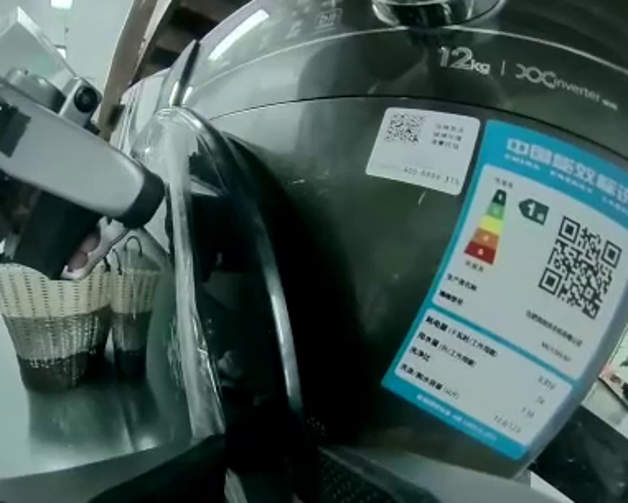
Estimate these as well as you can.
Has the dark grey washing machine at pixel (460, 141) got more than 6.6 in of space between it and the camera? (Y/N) N
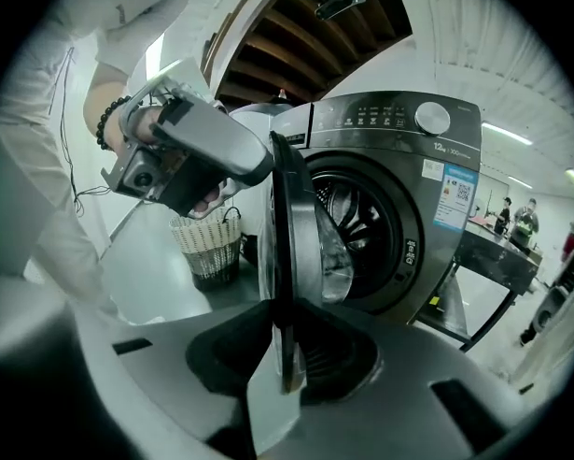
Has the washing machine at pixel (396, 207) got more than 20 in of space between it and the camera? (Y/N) N
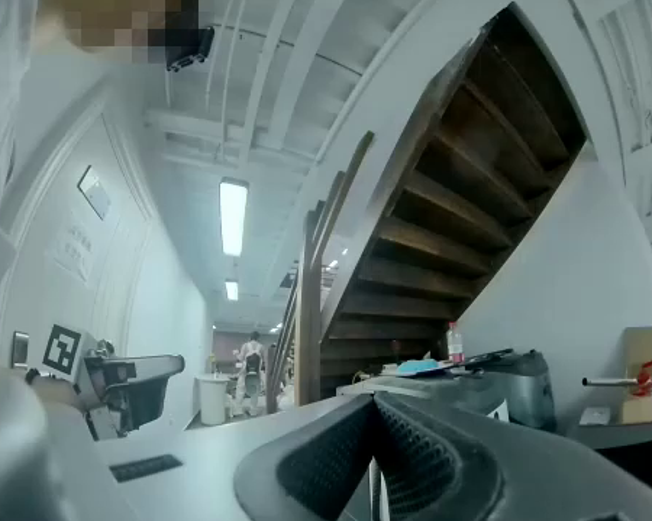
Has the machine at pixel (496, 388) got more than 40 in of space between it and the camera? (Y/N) N
